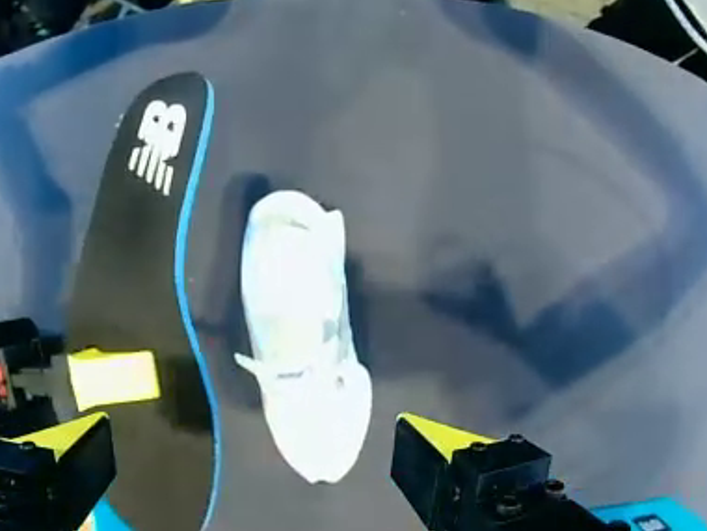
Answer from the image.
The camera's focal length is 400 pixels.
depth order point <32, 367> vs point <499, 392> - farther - point <499, 392>
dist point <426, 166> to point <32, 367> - 40.1 centimeters
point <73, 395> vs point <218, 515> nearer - point <73, 395>
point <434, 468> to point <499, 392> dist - 36.7 centimeters
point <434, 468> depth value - 8.1 centimeters
